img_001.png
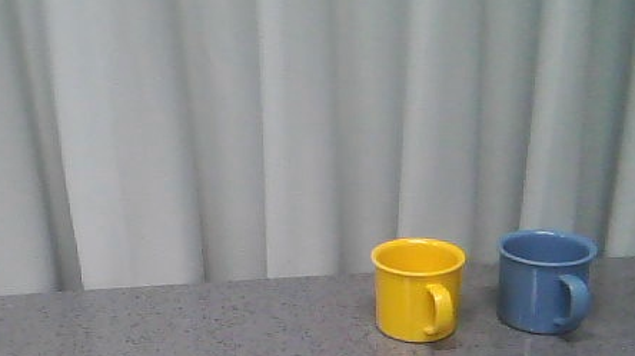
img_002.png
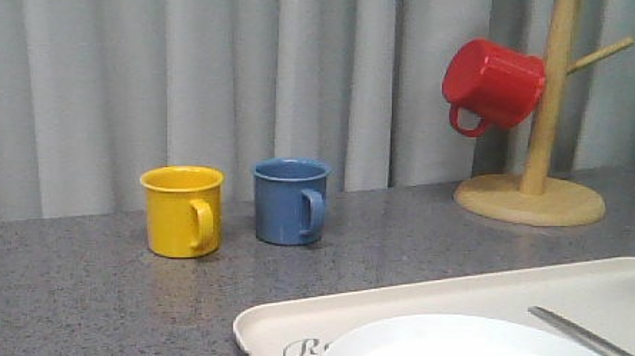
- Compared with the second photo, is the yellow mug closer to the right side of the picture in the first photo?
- Yes
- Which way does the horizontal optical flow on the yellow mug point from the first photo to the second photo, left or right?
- Left
